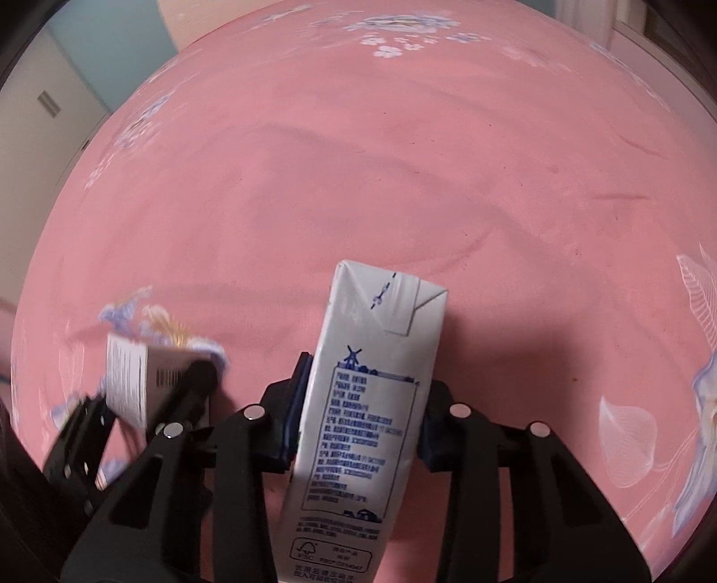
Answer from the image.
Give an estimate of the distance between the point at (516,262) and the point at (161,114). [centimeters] The distance is about 59.5 cm.
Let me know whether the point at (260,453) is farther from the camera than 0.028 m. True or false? true
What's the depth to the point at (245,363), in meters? 0.133 m.
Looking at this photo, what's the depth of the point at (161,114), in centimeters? Close to 33.8 cm.
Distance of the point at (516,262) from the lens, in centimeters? Roughly 12.7 cm from the viewpoint.
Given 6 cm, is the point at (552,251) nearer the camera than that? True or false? false
